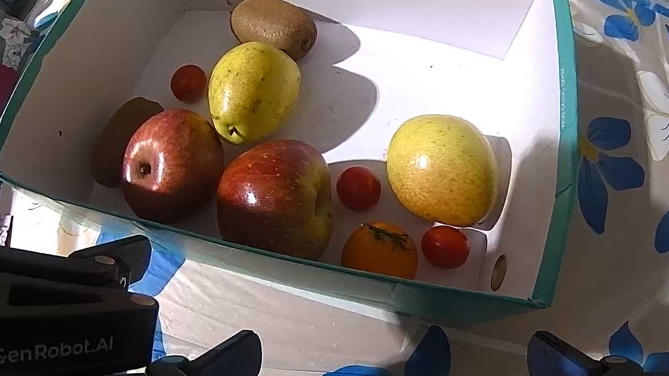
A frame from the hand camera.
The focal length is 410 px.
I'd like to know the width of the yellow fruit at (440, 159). 6.0 cm
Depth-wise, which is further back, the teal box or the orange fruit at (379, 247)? The teal box
